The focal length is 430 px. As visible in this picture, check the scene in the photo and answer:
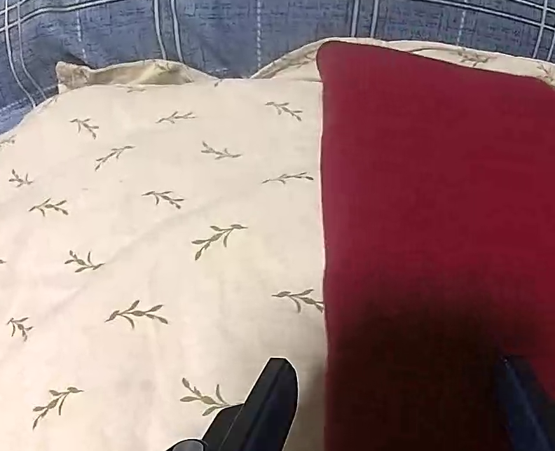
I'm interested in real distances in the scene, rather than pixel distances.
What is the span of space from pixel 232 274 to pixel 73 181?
0.129 m

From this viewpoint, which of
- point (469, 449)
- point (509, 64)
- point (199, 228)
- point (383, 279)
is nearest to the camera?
point (469, 449)

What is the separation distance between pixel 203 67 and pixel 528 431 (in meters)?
0.310

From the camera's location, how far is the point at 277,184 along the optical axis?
22.3 centimetres

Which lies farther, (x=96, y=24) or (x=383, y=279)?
(x=96, y=24)

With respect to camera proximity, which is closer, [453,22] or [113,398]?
[113,398]

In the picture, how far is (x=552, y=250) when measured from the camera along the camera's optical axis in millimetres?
134

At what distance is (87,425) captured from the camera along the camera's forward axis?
0.480 feet

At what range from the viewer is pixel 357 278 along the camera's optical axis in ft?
0.466

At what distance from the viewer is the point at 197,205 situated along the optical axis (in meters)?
0.219

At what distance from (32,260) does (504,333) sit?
221mm

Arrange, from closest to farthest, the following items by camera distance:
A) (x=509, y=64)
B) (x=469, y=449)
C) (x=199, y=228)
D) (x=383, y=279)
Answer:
(x=469, y=449)
(x=383, y=279)
(x=199, y=228)
(x=509, y=64)

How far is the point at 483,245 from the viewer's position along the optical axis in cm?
14.0

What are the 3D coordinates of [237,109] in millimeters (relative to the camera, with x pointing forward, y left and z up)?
(276, 28, 74)

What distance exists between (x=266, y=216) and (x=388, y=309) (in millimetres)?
89

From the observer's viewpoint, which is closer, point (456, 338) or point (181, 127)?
point (456, 338)

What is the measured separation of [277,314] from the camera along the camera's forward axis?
16.8 centimetres

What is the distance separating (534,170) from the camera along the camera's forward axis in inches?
6.17

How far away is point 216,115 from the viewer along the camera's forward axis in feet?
0.897

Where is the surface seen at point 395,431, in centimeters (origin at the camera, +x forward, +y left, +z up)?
(11.0, -3.1, -5.9)

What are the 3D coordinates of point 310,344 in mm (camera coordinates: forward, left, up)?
(156, -11, -44)

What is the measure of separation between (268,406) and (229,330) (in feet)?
0.241

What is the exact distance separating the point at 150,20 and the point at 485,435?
1.057ft
